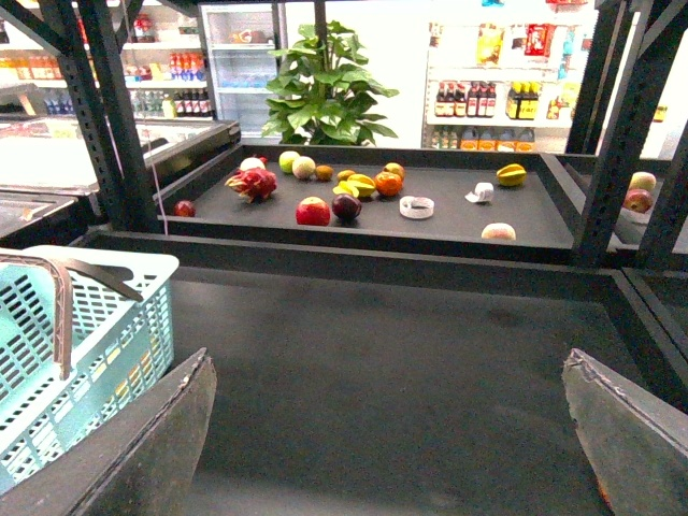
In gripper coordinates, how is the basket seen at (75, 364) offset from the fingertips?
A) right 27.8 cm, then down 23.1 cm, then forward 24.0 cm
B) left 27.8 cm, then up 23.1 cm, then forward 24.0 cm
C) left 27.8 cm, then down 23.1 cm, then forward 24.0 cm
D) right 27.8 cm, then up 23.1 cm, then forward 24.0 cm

C)

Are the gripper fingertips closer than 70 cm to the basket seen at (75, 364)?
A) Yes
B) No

A)

